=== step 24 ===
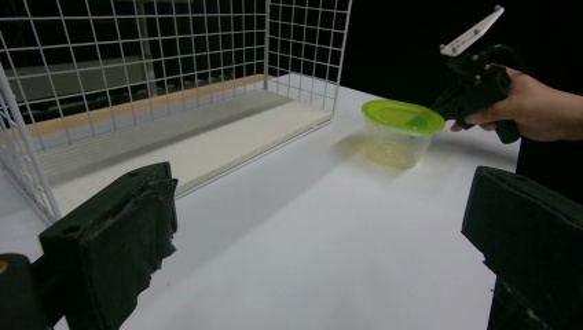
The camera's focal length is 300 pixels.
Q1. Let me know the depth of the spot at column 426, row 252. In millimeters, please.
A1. roughly 264 mm

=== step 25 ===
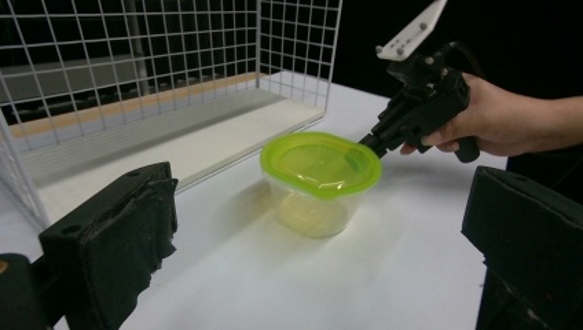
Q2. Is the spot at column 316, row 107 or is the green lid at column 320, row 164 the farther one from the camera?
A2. the spot at column 316, row 107

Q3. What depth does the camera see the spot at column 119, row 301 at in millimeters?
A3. roughly 65 mm

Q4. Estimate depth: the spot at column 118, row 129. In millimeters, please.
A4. roughly 377 mm

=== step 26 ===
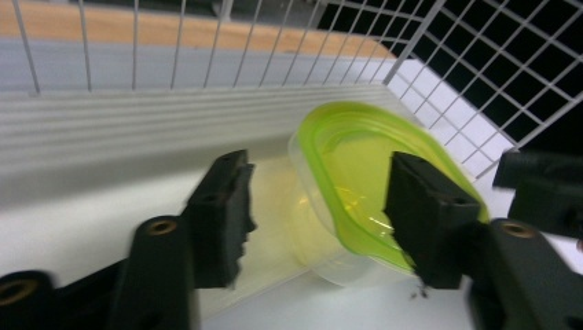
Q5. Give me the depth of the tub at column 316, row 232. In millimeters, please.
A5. roughly 186 mm

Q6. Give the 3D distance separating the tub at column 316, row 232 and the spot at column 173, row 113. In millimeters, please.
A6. roughly 125 mm

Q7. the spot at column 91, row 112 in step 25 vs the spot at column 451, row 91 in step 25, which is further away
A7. the spot at column 91, row 112 in step 25

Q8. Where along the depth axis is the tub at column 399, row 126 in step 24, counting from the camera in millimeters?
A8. roughly 345 mm

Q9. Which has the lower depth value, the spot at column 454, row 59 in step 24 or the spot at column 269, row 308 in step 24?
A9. the spot at column 269, row 308 in step 24

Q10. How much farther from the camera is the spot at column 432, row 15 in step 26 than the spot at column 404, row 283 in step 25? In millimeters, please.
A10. 75 mm

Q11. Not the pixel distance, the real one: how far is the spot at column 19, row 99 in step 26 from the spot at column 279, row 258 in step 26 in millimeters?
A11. roughly 171 mm

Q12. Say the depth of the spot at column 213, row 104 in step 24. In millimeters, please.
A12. roughly 481 mm

